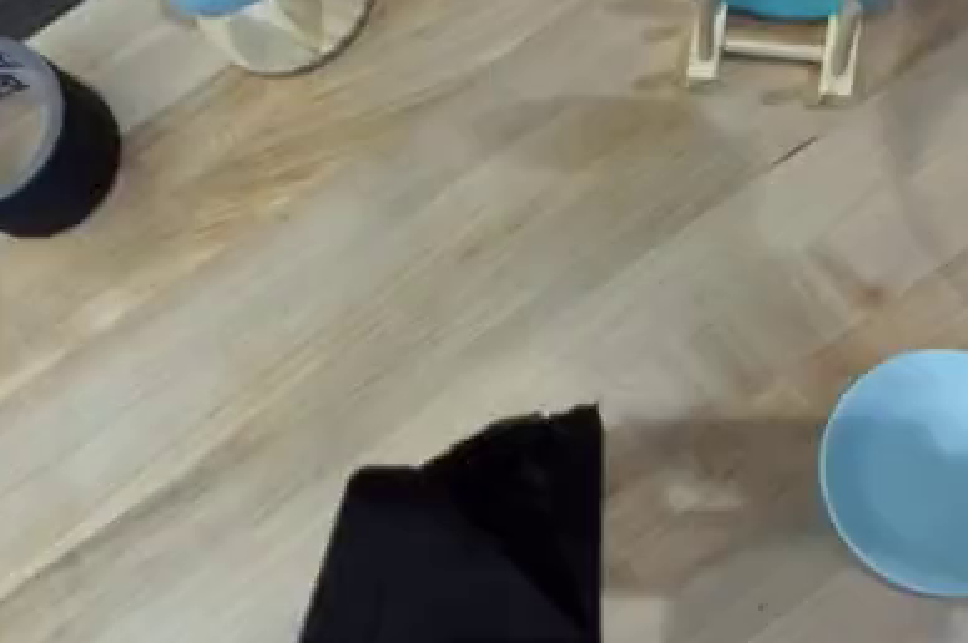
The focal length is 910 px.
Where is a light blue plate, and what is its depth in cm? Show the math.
Location: (939, 517)
Edge pixels: (928, 351), (942, 593)
Apparent size = √((942 − 928)² + (593 − 351)²) = 242 px
Physical size ≈ 11.2 cm
Distance = focal length × physical size / apparent size = 910 × 11.2 / 242 = 42.1 cm
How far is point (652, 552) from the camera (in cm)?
43.8
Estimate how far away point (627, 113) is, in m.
0.478
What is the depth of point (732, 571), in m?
0.433
